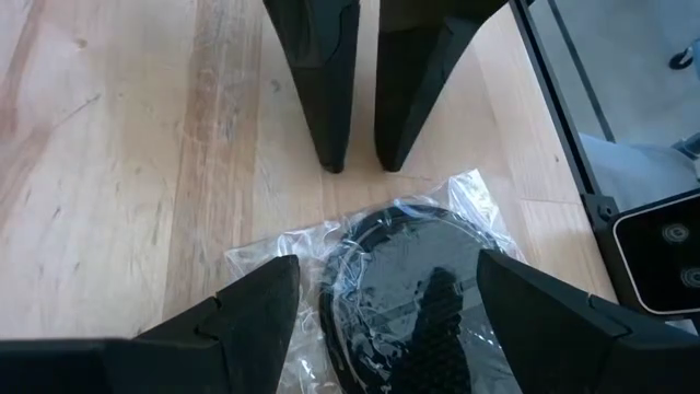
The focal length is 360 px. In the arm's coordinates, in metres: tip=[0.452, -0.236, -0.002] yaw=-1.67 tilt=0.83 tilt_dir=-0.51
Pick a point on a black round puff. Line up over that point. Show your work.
Black round puff: at (399, 278)
Going straight down, the gripper lands at: (365, 271)
Offset right in the image: about 0.012 m
Offset up in the image: about -0.002 m
Image right, in the arm's axes = (cos(yaw), sin(yaw)) = (cos(-1.67), sin(-1.67)) = (-0.099, -0.995)
Image up, in the arm's axes = (-sin(yaw), cos(yaw)) = (0.995, -0.099)
Move = offset right * image right + offset up * image up = 0.012 * (-0.099, -0.995) + (-0.002) * (0.995, -0.099) = (-0.003, -0.012) m
Target = tip + move = (0.452, -0.236) + (-0.003, -0.012) = (0.449, -0.248) m
Distance to move = sqrt((-0.003)^2 + (-0.012)^2) = 0.012 m
Lined up before the move (within 0.02 m)? 0.012 < 0.02, so yes
